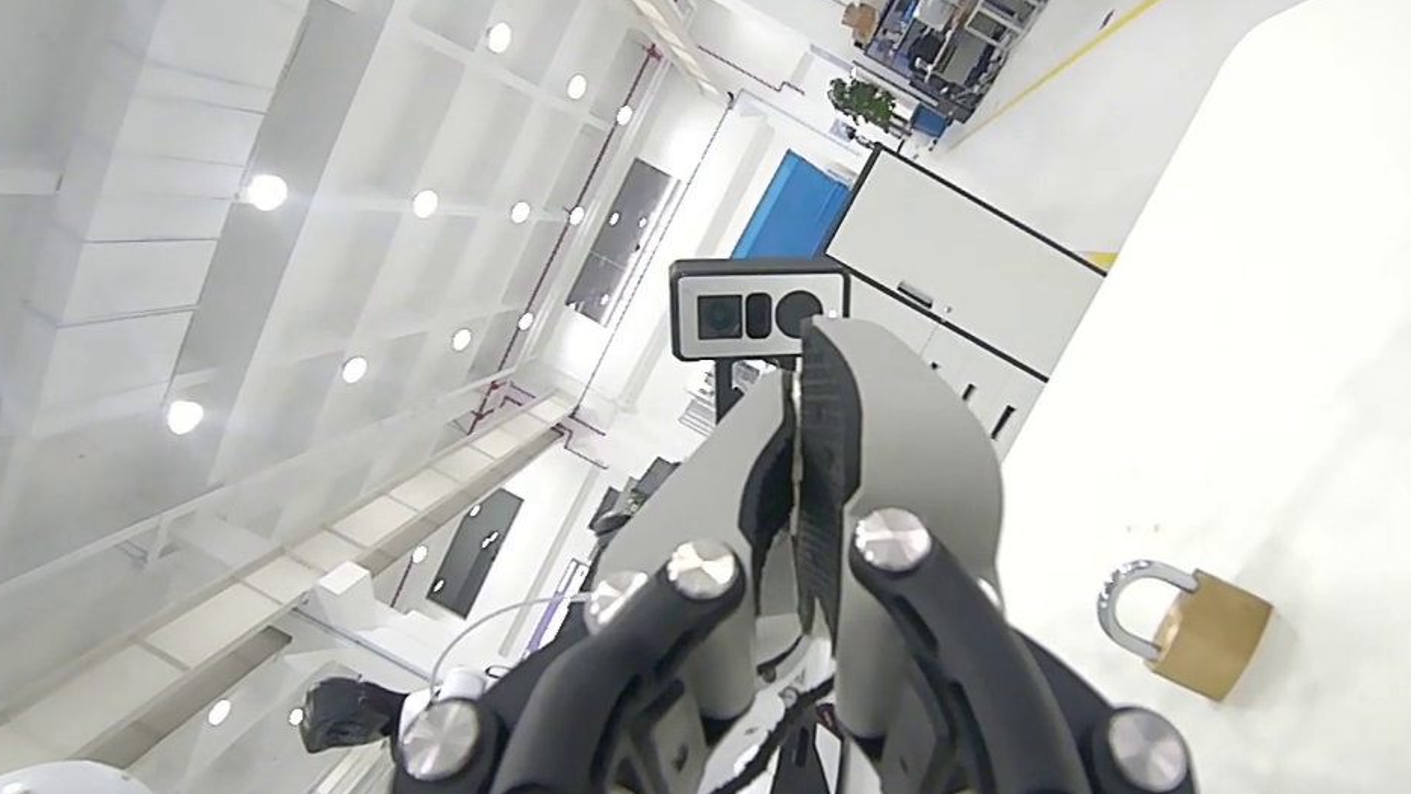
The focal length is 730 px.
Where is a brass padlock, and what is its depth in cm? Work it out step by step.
Pixel: (1204, 642)
Edges: (1153, 670), (1202, 573)
Span in pixels = sqrt((1202 - 1153)^2 + (670 - 573)^2) = 109 px
Physical span: about 4.3 cm
Depth = focal length * physical span / span in pixels = 730 * 4.3 / 109 = 28.8 cm
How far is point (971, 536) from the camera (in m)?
0.09
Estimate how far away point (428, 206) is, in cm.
484.3
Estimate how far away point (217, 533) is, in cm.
423.7
